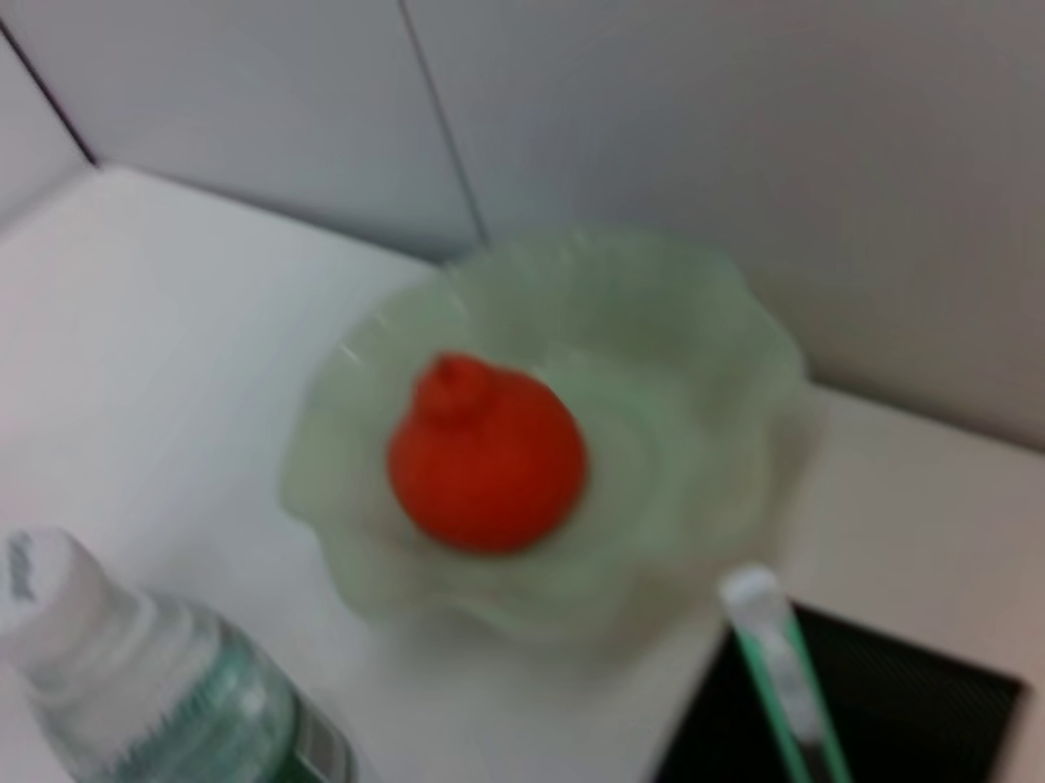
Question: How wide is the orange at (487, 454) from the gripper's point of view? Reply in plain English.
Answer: To fit around the orange at (487, 454), the fingers should spread 79mm.

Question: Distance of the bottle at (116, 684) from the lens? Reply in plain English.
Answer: The bottle at (116, 684) sits 258mm from the camera.

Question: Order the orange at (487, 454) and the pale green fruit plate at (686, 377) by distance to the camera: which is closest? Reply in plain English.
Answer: In this photo, of the orange at (487, 454) and the pale green fruit plate at (686, 377), the one closer to the camera is the orange.

